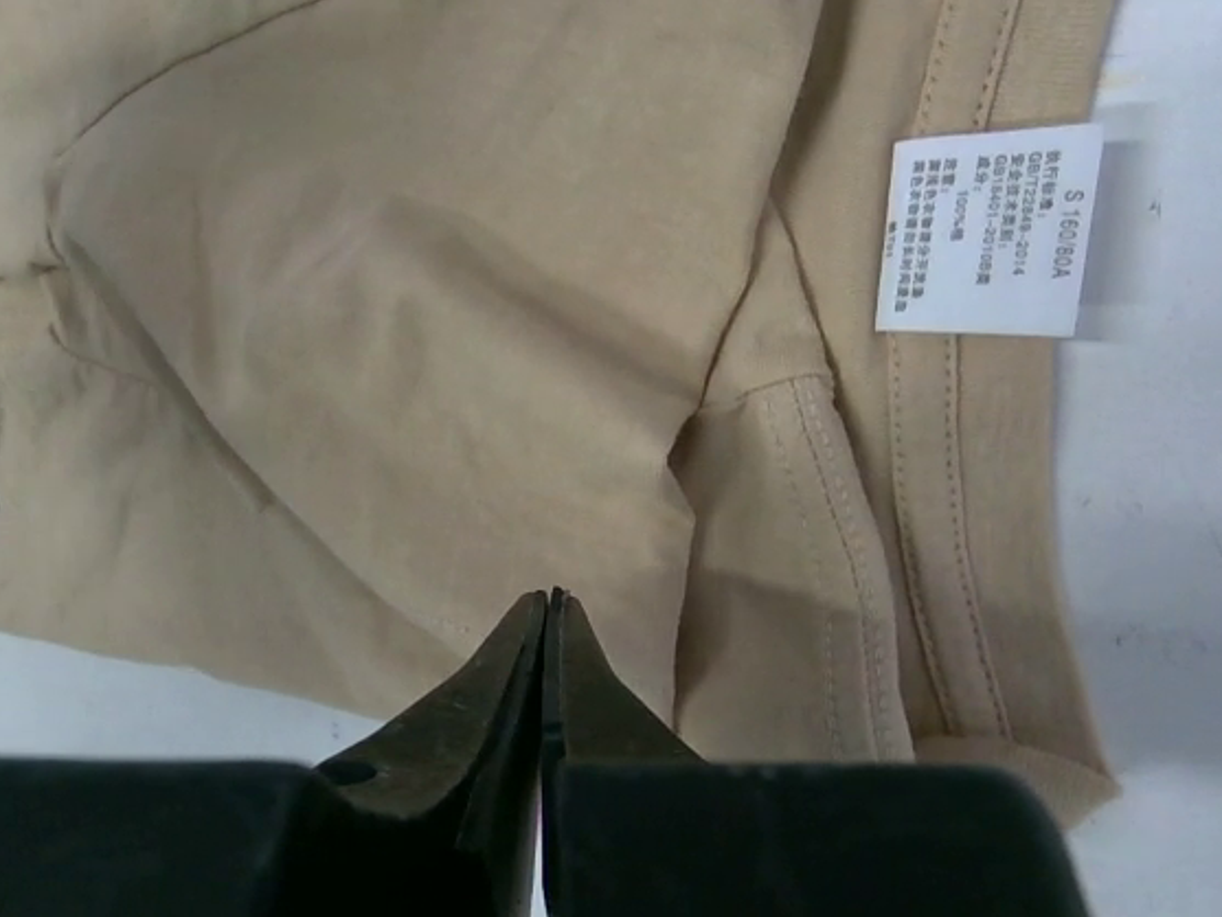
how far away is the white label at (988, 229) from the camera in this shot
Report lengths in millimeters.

I'd say 133mm.

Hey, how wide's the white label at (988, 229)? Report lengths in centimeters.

My estimate is 3.0cm.

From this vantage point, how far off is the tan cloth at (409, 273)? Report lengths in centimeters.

I'd say 18.4cm.

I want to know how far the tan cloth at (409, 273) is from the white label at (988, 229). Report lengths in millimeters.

They're about 112mm apart.

